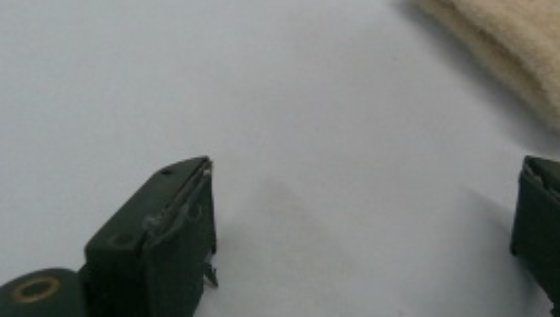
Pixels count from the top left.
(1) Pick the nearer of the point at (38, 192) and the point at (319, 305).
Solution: the point at (319, 305)
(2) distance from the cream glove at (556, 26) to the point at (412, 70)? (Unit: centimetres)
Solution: 3.9 cm
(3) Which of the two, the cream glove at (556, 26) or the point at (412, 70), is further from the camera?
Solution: the point at (412, 70)
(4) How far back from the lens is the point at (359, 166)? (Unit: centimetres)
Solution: 11.7 cm
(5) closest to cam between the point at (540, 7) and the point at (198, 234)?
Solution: the point at (198, 234)
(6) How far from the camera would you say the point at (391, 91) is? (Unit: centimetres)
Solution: 12.7 cm
